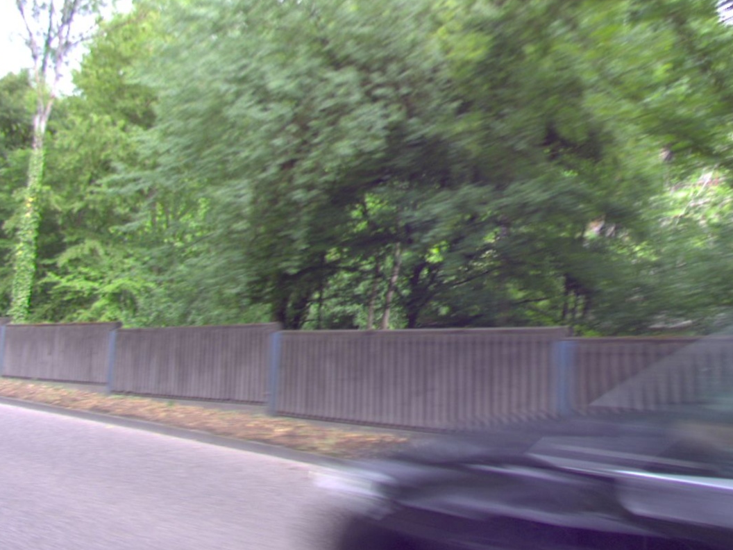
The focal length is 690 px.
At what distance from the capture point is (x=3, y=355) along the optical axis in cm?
1389

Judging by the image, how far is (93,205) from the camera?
24612 millimetres

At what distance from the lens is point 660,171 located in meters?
11.2

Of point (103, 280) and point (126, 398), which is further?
point (103, 280)

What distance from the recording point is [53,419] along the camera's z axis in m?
10.8

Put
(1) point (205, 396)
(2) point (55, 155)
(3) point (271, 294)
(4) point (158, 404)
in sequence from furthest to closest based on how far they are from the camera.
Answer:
(2) point (55, 155) > (3) point (271, 294) > (4) point (158, 404) > (1) point (205, 396)

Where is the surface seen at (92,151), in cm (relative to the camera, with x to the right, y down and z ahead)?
(-885, -392, 2440)

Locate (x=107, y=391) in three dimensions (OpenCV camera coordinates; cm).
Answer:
(-395, 176, 1132)

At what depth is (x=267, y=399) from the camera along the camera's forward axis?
8.39m

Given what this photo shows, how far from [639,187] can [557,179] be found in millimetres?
2958

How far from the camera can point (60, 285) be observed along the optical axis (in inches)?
1002

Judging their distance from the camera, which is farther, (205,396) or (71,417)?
(71,417)

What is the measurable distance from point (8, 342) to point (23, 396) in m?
1.74

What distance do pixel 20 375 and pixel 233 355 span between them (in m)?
6.23

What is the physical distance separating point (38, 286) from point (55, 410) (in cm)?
1723

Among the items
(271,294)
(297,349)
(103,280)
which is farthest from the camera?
(103,280)

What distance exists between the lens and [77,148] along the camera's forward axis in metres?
24.2

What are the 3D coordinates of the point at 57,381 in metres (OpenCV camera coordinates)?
(-5.10, 1.75, 12.38)

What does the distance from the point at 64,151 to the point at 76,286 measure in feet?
17.9

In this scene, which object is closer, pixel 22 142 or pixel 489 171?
pixel 489 171

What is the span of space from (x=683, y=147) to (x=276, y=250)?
21.0 feet

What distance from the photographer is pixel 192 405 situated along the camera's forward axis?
9.69m

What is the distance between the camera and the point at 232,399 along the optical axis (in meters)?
9.02
